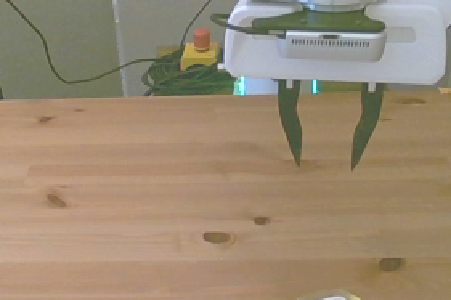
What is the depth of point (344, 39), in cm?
57.0
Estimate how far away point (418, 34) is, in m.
0.553
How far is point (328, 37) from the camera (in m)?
0.572
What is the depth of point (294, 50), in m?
0.585
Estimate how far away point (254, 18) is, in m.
0.580
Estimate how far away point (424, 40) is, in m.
0.554
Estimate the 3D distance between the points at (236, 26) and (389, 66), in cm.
14.1
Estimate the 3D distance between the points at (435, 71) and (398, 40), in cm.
4.3
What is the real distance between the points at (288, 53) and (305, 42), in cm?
1.9
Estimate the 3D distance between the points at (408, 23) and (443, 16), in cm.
3.3
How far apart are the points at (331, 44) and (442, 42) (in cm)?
9.3
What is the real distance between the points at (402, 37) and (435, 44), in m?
0.029
